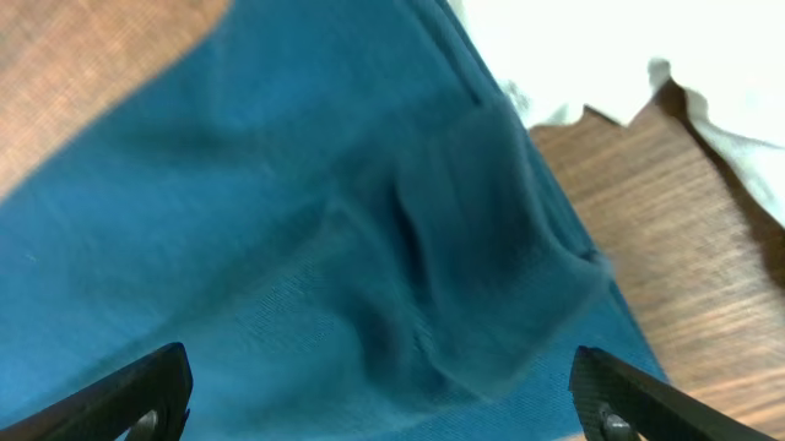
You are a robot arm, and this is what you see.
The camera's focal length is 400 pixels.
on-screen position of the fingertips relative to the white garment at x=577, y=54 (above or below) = below
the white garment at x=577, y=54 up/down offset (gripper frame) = 6.7 cm up
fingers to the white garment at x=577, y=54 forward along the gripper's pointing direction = 5.6 cm
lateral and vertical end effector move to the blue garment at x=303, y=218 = 3.3 cm to the left and 0.8 cm up
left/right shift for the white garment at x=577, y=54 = 5.6 cm to the right
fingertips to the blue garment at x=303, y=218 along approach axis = 6.7 cm
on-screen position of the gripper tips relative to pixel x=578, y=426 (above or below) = above
